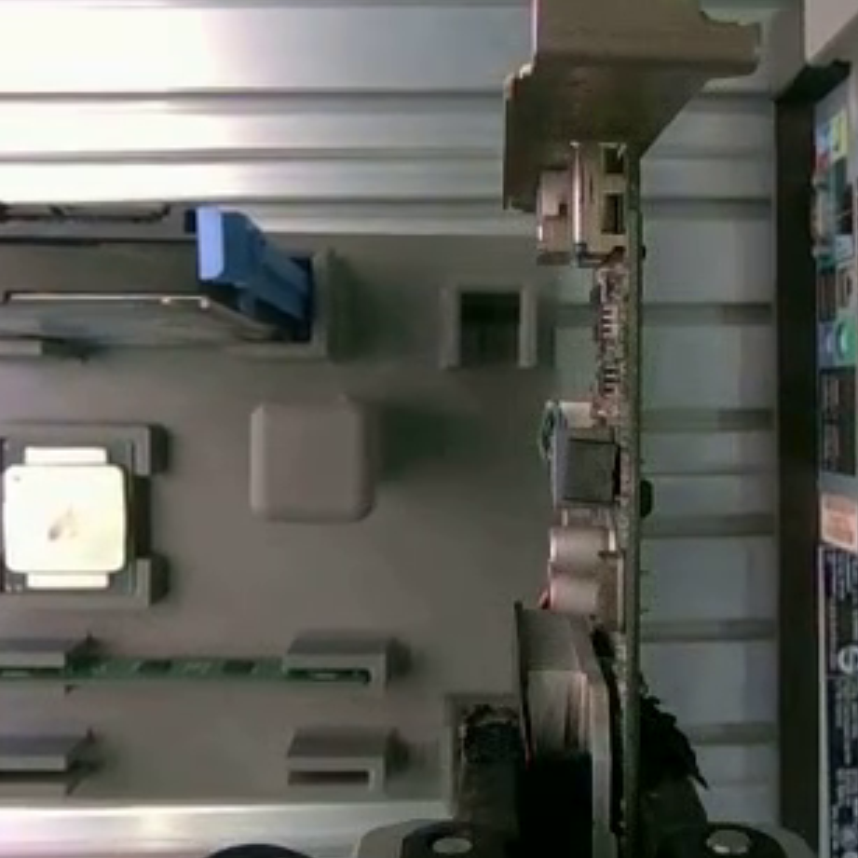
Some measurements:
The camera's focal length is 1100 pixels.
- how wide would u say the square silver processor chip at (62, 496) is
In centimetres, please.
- 4.3 centimetres
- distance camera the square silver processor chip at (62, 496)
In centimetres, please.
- 38.3 centimetres
